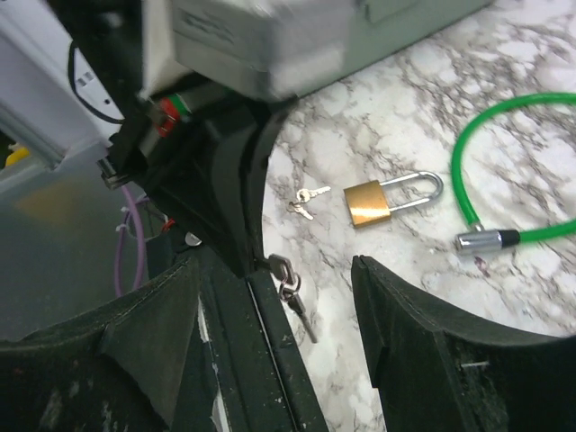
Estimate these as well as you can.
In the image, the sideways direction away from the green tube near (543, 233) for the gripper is left.
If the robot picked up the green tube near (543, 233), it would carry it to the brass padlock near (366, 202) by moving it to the left in the frame.
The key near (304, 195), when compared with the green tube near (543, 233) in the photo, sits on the left.
